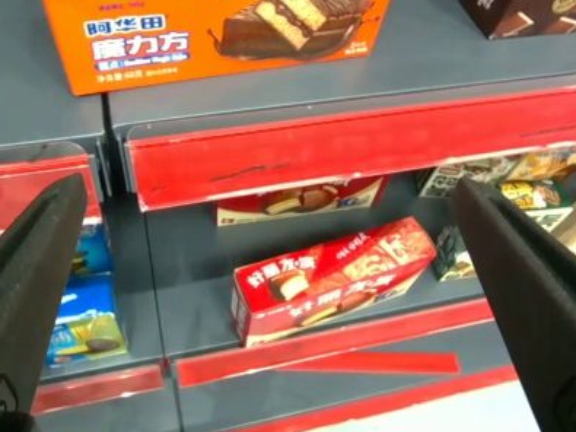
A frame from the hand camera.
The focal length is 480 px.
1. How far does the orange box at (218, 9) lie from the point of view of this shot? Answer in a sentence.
From the viewpoint of this photo, the orange box at (218, 9) is 22.9 centimetres away.
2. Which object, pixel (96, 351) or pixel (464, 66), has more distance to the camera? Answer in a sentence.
From the camera's viewpoint, the farther of pixel (96, 351) and pixel (464, 66) is pixel (96, 351).
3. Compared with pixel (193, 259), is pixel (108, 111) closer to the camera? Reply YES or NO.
YES
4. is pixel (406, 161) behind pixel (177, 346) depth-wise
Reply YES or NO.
NO
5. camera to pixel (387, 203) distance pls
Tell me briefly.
The photo places pixel (387, 203) at a depth of 73.1 centimetres.
